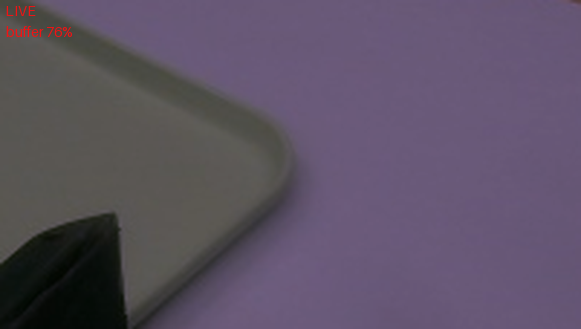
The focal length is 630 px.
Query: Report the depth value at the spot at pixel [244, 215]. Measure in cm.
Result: 21.0
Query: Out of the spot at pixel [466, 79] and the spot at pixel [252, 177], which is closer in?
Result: spot at pixel [252, 177]
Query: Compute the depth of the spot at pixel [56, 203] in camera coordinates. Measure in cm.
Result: 22.3
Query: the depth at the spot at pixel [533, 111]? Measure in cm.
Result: 28.9
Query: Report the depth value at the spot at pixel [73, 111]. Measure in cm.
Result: 26.4
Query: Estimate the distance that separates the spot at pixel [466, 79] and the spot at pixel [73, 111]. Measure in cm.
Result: 18.0
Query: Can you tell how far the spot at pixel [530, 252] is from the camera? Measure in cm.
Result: 22.0
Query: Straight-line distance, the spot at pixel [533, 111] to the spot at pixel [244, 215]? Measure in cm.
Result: 15.5
